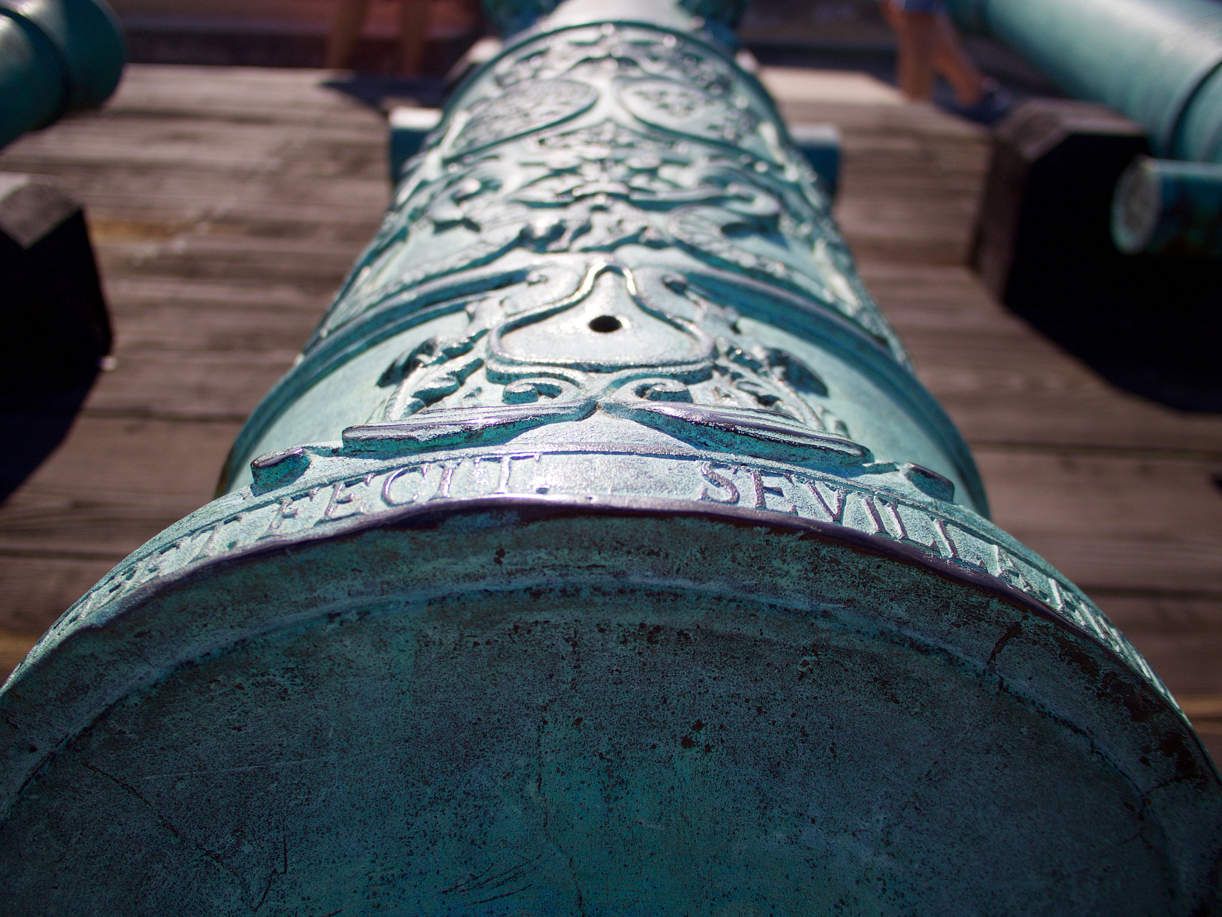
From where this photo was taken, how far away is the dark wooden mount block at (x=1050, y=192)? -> 5.8 feet.
